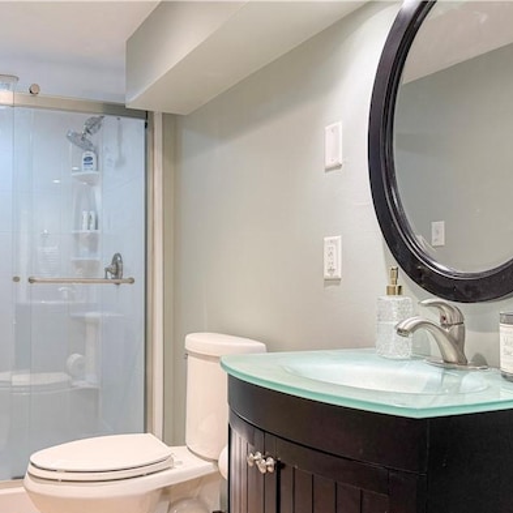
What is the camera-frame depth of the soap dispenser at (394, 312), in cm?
154.1
